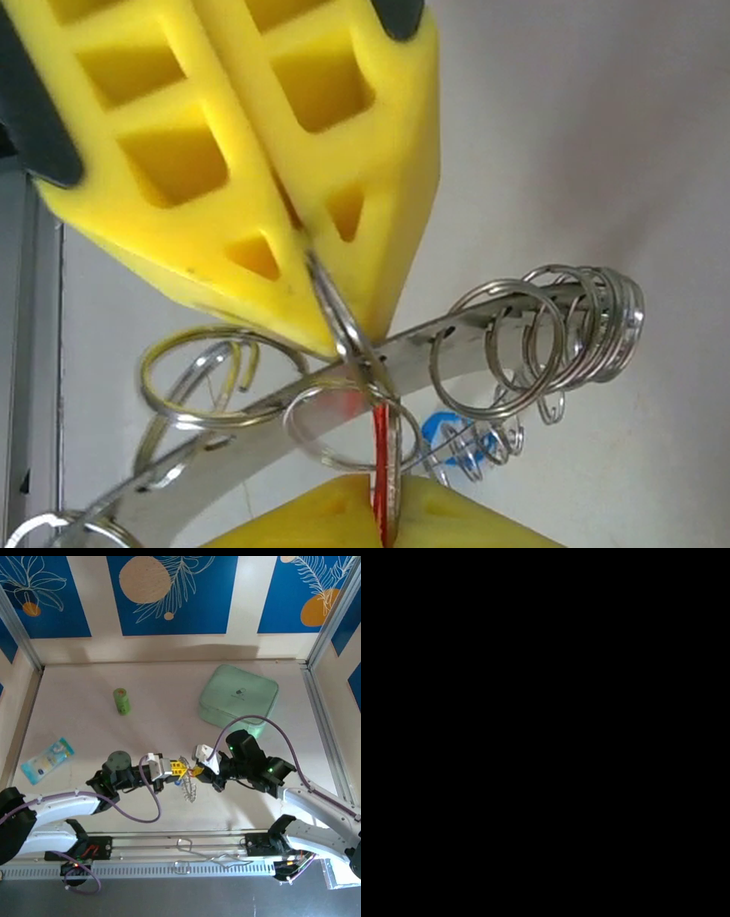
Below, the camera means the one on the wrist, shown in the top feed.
(1) Please report the distance between the lens and the spot at pixel 478,187. Use cm. Reply in plain English.
Solution: That's 32.1 centimeters.
(2) What is the true 3D distance from the spot at pixel 592,146 to the spot at pixel 478,187? Use cm. Reply in plain English.
Solution: Around 7.2 centimeters, point to point.
(3) How far off is the spot at pixel 219,117 from whoever took this picture? Use cm. Reply in plain English.
Solution: I'd estimate 6.9 centimeters.
(4) Not the pixel distance, the real one: how far is the spot at pixel 670,20 from the spot at pixel 703,10? Use cm. Reply in plain English.
Solution: That's roughly 2.7 centimeters.
(5) Can you tell if the spot at pixel 592,146 is closer to the camera than the spot at pixel 402,44?
Solution: no
(6) Give the depth of the spot at pixel 703,10 relative to the camera. Use cm. Reply in plain English.
Solution: 38.8 centimeters, roughly.
